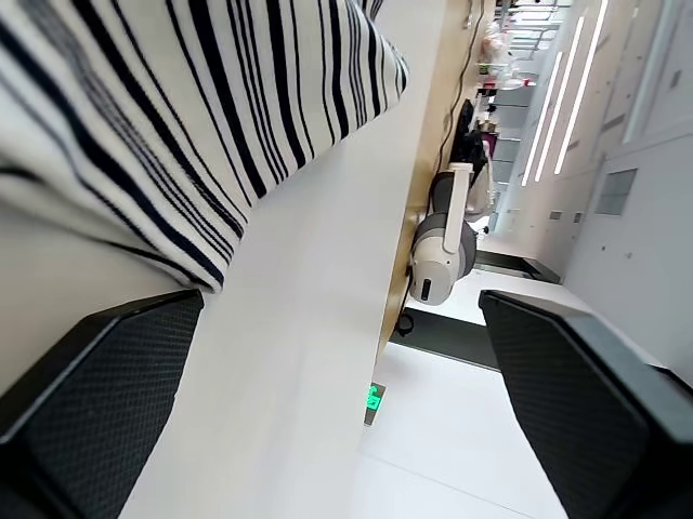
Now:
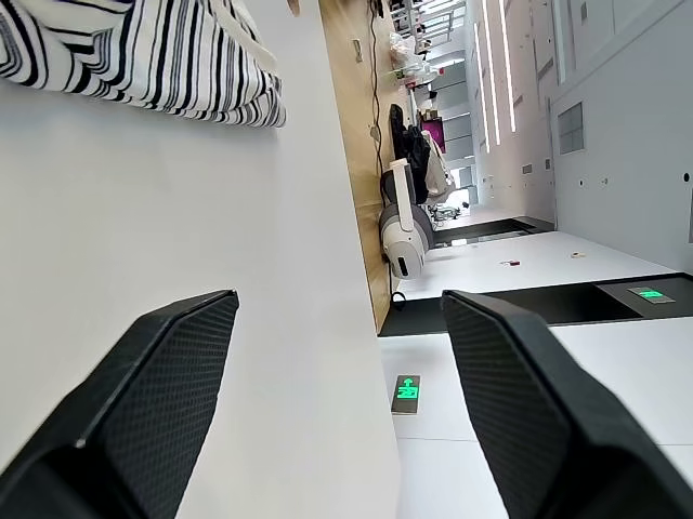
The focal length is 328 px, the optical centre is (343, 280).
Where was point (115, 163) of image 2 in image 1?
out of view
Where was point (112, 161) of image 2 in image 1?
out of view
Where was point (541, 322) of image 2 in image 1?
on the gripper
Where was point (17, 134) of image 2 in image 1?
out of view
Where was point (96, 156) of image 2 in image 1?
out of view
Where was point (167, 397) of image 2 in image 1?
on the gripper
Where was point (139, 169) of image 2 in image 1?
out of view
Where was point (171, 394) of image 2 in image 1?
on the gripper
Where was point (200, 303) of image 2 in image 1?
on the gripper
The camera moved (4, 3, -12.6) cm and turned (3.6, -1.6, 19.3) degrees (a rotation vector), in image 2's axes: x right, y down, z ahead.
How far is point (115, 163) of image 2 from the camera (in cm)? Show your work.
Match in image 1: out of view, so can't triangulate
Depth ≈ 16.2 cm
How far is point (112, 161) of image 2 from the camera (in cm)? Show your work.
Match in image 1: out of view, so can't triangulate
Depth ≈ 16.0 cm
